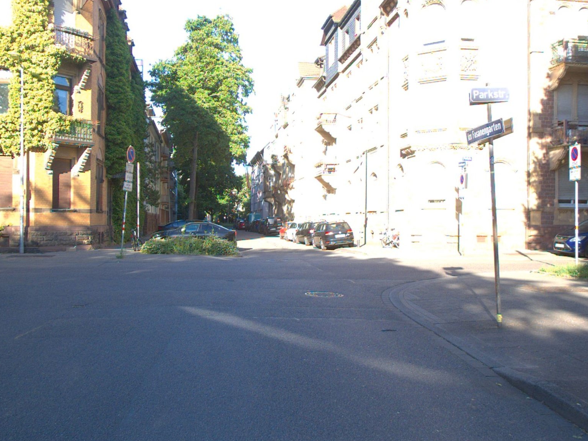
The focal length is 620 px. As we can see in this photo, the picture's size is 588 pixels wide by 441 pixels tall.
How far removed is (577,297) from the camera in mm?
10799

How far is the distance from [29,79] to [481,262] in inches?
725

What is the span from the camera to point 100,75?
2843cm

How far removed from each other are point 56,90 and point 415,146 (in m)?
16.0

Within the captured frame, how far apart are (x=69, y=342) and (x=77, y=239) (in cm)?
1993

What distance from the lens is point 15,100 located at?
2406 cm

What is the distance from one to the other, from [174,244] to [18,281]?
12.8 m

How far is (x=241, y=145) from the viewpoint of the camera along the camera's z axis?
47.4 meters

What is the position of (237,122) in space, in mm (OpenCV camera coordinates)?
(-4344, -7214, 47549)

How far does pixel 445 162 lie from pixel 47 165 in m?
17.3

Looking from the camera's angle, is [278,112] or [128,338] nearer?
[128,338]

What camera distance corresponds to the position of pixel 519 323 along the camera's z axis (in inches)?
346

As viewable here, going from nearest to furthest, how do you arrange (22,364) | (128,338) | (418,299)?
(22,364) → (128,338) → (418,299)

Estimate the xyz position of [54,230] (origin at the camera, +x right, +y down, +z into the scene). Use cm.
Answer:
(-992, 41, 2525)

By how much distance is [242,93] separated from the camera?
50.1m

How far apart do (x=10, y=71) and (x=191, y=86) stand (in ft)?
84.3

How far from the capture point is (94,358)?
6.51m

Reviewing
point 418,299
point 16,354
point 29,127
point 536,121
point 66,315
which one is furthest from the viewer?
point 536,121

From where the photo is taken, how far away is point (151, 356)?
6.53 metres

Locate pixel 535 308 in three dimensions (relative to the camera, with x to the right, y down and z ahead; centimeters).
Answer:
(383, 133, 988)

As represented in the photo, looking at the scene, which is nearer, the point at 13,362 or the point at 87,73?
the point at 13,362

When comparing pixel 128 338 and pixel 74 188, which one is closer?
pixel 128 338

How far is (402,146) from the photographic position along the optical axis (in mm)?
30161
